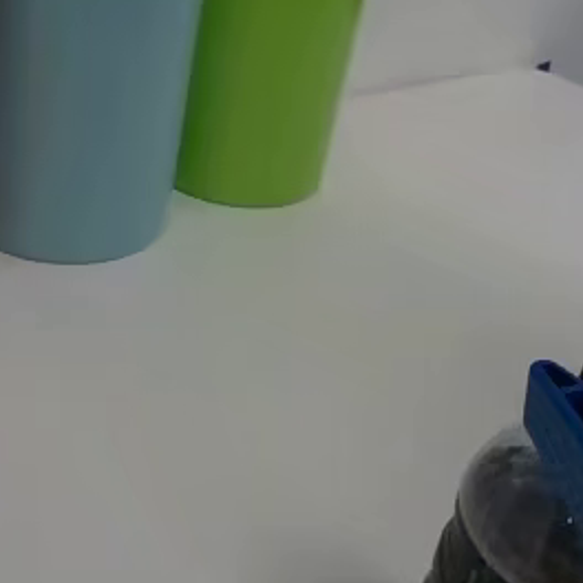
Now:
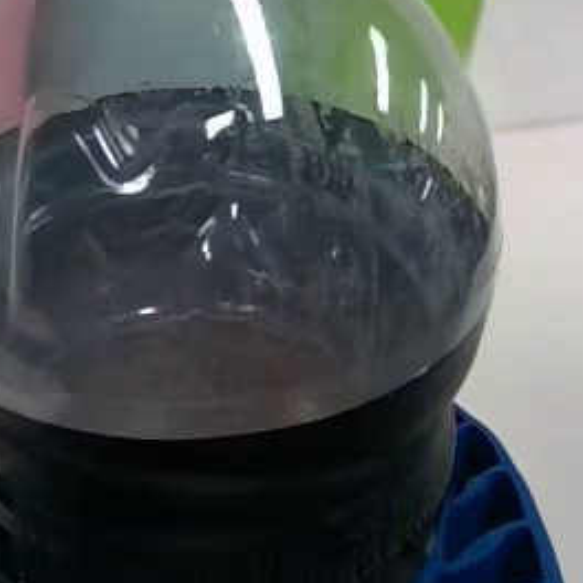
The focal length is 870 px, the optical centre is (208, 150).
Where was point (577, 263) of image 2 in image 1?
[448, 207]
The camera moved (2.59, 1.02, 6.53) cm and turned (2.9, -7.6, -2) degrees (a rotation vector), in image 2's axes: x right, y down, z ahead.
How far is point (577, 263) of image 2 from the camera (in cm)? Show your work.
In image 1: (448, 207)
Lens distortion: small
Corrected for the turn = (448, 207) rotated by (-2.9, 7.6, 2) degrees = (576, 266)
Disparity in y = 266 - 263 = 3 px, too small to triangulate
Depth ≈ 61.5 cm
